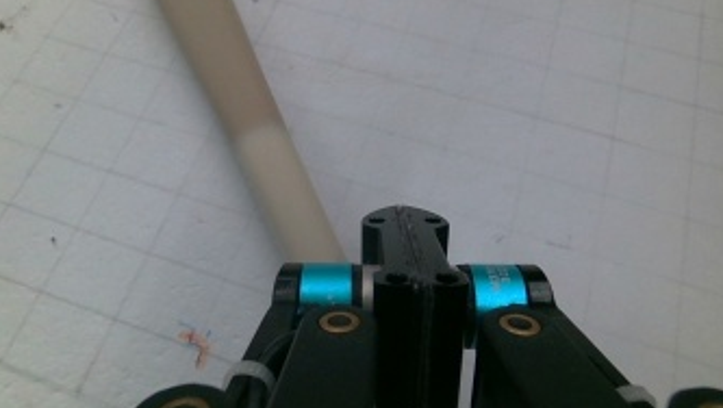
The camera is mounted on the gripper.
point (127, 153) vs point (294, 339) farther = point (127, 153)
depth of the handle at (252, 129) = 144 millimeters
range the handle at (252, 129) to point (127, 153) = 41 millimeters
